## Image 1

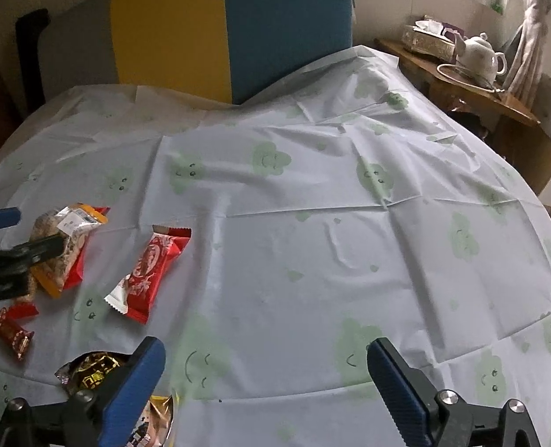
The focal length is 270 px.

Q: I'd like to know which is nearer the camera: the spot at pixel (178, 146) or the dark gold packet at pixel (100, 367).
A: The dark gold packet at pixel (100, 367).
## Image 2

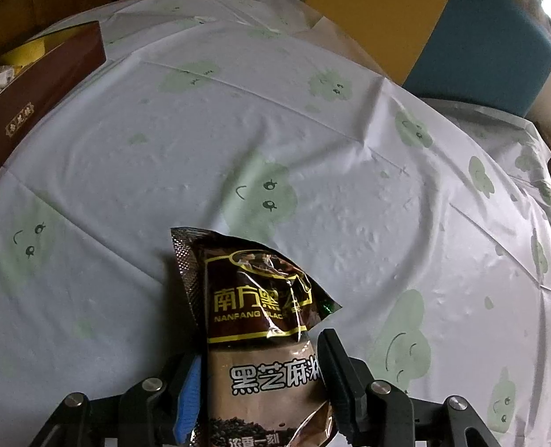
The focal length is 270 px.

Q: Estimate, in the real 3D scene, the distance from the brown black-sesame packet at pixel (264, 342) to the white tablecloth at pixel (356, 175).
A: About 5.5 inches.
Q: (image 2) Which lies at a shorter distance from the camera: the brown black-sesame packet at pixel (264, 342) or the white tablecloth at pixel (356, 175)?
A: It looks like the brown black-sesame packet is nearer.
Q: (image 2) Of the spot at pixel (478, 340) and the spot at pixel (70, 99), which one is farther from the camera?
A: The spot at pixel (70, 99) is deeper.
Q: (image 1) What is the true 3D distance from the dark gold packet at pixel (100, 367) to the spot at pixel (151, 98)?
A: Estimated: 31.9 inches.
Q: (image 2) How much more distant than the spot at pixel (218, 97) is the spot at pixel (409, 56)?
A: I'd say 16.2 inches.
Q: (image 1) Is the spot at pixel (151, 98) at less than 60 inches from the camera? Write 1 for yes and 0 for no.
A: 1
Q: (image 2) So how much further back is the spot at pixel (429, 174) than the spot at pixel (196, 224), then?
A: Depth difference is 2.8 inches.
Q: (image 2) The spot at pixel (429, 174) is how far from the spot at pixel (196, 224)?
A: Just about 7.8 inches.
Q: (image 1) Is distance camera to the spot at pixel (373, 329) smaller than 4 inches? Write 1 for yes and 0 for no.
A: 0
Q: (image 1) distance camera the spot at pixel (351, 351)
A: Around 7.1 inches.
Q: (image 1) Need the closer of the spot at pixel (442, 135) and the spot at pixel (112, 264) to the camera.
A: The spot at pixel (112, 264), by the look of it.
